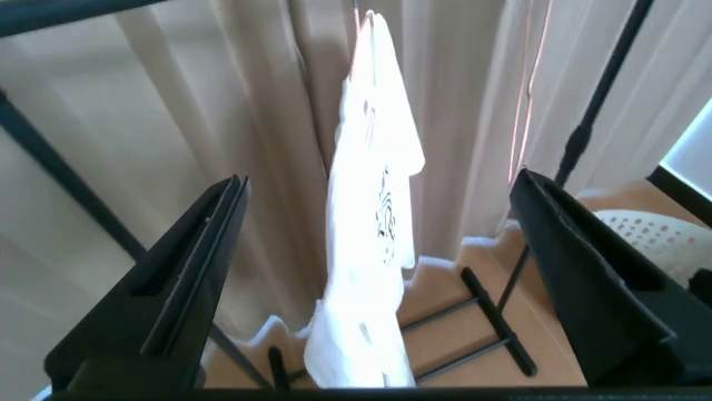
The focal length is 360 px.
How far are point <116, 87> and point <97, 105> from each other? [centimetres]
4.6
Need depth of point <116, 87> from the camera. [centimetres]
59.4
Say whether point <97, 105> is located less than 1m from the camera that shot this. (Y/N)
Y
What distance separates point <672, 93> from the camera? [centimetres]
119.2
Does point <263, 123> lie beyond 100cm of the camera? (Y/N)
N
